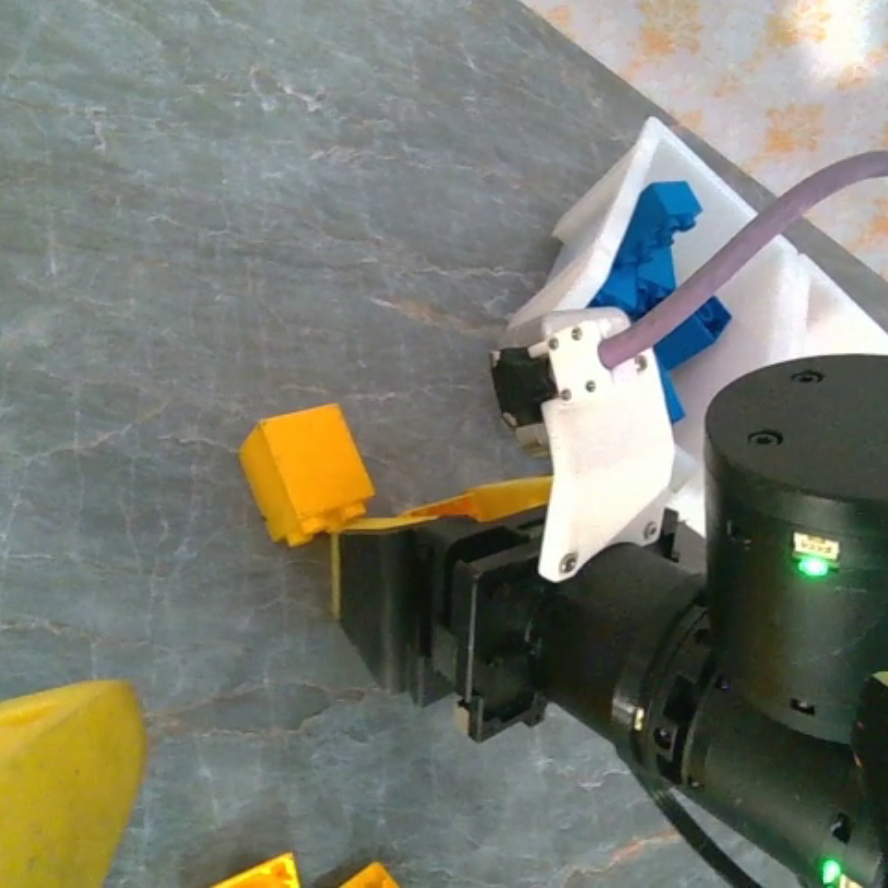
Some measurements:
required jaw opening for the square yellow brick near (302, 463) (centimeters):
4
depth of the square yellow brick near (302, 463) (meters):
0.26
